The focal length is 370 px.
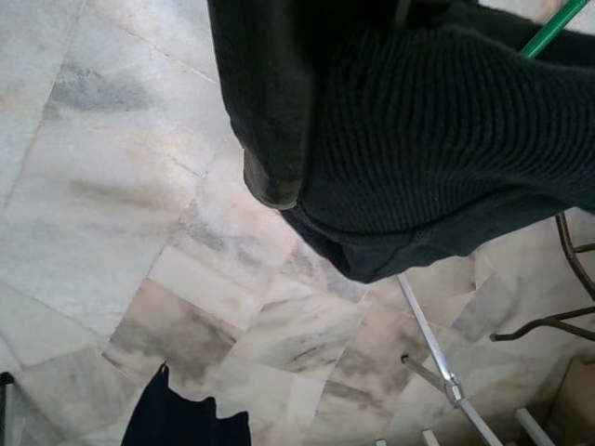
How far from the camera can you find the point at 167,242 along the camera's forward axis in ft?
2.85

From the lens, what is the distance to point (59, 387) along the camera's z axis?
3.405ft

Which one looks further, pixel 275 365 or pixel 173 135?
pixel 275 365

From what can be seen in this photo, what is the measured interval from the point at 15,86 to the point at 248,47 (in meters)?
0.81

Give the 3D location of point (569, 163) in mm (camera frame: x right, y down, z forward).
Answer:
(52, -13, 70)

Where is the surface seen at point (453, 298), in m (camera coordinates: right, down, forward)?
(0.468, 0.205, 1.102)

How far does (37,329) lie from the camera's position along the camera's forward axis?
928mm

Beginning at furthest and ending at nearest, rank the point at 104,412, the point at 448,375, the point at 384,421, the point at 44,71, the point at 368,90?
the point at 384,421
the point at 104,412
the point at 448,375
the point at 44,71
the point at 368,90

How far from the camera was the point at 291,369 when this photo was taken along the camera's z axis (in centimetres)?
114.8

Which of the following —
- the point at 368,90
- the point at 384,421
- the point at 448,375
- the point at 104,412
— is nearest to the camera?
the point at 368,90

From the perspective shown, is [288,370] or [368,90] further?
[288,370]

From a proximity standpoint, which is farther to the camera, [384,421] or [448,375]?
[384,421]

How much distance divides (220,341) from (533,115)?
106.3cm

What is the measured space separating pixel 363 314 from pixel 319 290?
0.17 metres

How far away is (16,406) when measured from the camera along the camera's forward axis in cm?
99.3

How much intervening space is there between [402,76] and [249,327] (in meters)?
1.02

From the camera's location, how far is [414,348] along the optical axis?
118.9cm

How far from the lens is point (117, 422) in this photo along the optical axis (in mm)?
1146

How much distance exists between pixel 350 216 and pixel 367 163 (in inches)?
0.97

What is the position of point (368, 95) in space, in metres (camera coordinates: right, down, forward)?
(0.013, -0.025, 0.069)

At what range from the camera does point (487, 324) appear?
3.898 feet

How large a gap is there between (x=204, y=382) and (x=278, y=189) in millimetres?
1167

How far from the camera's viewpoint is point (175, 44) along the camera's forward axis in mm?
686
